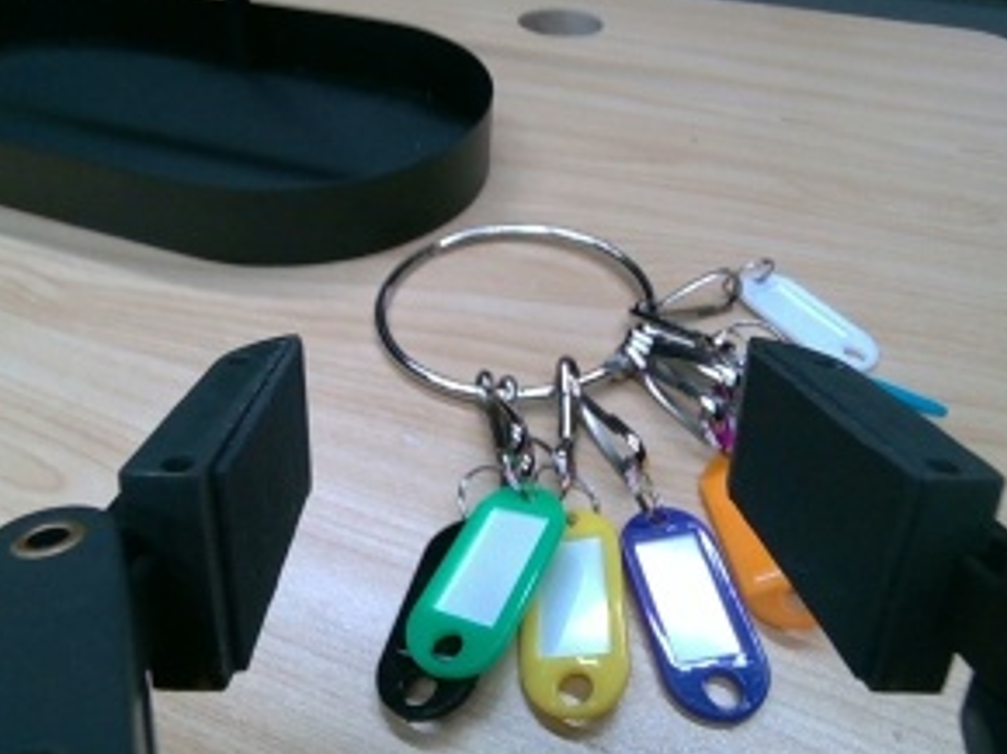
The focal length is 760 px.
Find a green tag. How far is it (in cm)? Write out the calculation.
Pixel: (470, 609)
Edge pixels: (434, 671), (541, 492)
Apparent size = sqrt((541 - 434)**2 + (671 - 492)**2) = 209 px
Physical size ~ 4.5 cm
Distance from the camera = focal length * physical size / apparent size = 760 * 4.5 / 209 = 16.4 cm
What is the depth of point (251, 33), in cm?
36.0
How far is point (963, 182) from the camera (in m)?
0.306
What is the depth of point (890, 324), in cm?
23.7
